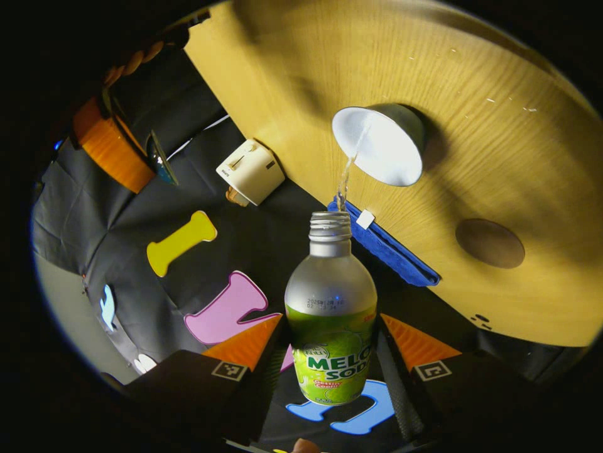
Q1. What's the range from the camera to the melon soda bottle at <331, 314>? Report lengths in centimeters.
A1. approx. 9.5cm

Q2. Tell me how far it is between the melon soda bottle at <331, 314> and the surface at <200, 135>. Report lengths in centimeters.
A2. approx. 70.3cm

Q3. Would you say the surface at <313, 381> is behind the surface at <191, 122>, depth-wise, from the camera's view?
A3. nope

Q4. what's the real distance the surface at <386, 285> to the surface at <411, 348>
Report lengths in centimeters.
A4. approx. 40.6cm

Q5. depth of the surface at <294, 247>
Report lengths in centimeters.
A5. approx. 48.5cm

Q6. At what distance from the camera does the surface at <219, 225> appear? Report lengths in centimeters.
A6. approx. 52.0cm

Q7. What's the distance to the surface at <200, 135> from the camera position? Report lengths in centimeters.
A7. approx. 55.1cm

